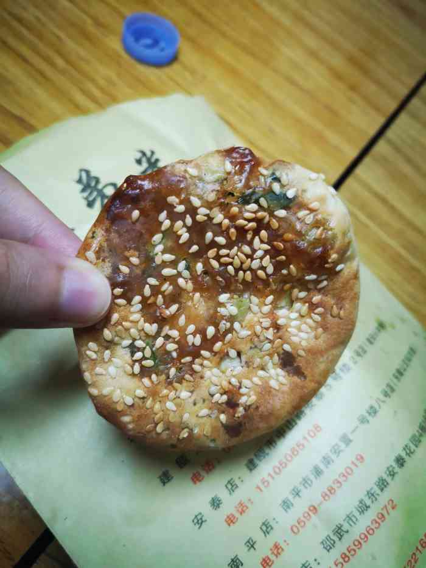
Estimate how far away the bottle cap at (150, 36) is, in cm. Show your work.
Opposite edges: (121, 39), (180, 39)
Real size ≈ 3.4 cm
Apparent size = 180 − 121 = 59 px
Focal length ≈ 440 px
Distance from the camera = focal length × real size ÷ apparent size = 440 × 3.4 ÷ 59 = 25.4 cm
